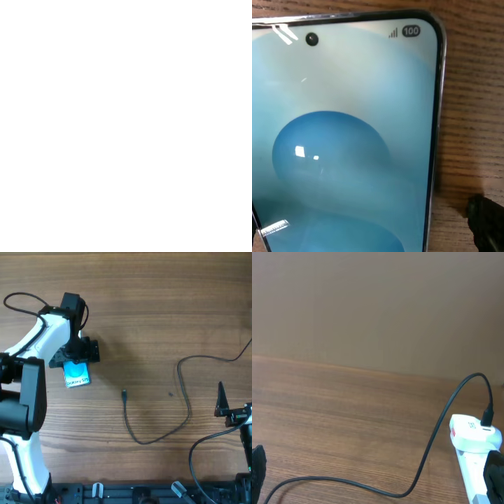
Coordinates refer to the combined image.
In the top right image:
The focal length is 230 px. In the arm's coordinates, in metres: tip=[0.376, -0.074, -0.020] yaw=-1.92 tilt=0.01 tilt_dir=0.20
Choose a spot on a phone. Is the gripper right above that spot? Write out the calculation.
Phone: pixel (333, 133)
Where the gripper would land: (366, 207)
Gap right in the picture ≈ -0.011 m
Gap up in the picture ≈ 0.038 m
Picture right, in the arm's axes = (cos(yaw), sin(yaw)) = (cos(-1.92), sin(-1.92)) = (-0.342, -0.940)
Picture up, in the arm's axes = (-sin(yaw), cos(yaw)) = (0.940, -0.342)
Move = gap right * picture right + gap up * picture up = -0.011 * (-0.342, -0.940) + 0.038 * (0.940, -0.342) = (0.039, -0.003) m
Target = tip + move = (0.376, -0.074) + (0.039, -0.003) = (0.415, -0.077) m
Length of the move = sqrt(0.039^2 + (-0.003)^2) = 0.039 m
Lined up (within 0.02 m)? 0.039 >= 0.02, so no
